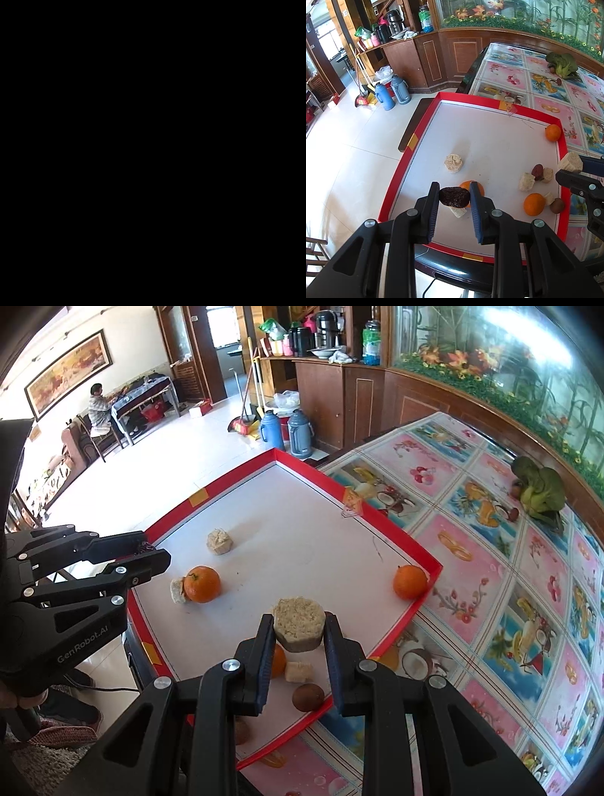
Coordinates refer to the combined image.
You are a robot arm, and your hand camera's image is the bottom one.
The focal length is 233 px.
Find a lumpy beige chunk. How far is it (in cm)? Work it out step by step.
Pixel: (219, 541)
Opposite edges: (208, 548), (229, 535)
Size in pixels = √((229 − 208)² + (548 − 535)²) = 25 px
Real size ≈ 2.6 cm
Distance from the camera = focal length × real size ÷ size in pixels = 233 × 2.6 ÷ 25 = 24.2 cm
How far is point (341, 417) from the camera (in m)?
1.267
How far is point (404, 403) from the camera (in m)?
1.014
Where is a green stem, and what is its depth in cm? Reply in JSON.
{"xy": [195, 577], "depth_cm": 19.3}
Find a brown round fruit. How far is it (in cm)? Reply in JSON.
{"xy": [309, 696], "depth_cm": 15.3}
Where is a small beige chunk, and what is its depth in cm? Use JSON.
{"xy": [176, 590], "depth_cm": 19.8}
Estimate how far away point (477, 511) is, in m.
0.267
